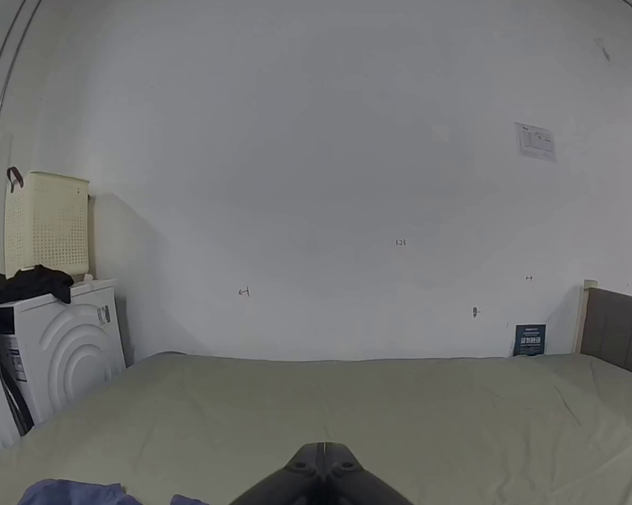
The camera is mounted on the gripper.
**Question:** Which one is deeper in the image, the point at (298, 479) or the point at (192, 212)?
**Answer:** the point at (192, 212)

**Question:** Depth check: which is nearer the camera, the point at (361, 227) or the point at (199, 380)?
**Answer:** the point at (199, 380)

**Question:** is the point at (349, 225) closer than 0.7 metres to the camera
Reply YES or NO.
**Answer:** NO

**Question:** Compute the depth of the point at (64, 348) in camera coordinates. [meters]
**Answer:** 0.82 metres

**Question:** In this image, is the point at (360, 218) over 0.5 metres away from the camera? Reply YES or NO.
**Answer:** YES

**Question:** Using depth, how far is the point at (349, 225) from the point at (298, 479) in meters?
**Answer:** 1.17 metres

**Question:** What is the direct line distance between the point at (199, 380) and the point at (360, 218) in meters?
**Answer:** 0.84 metres

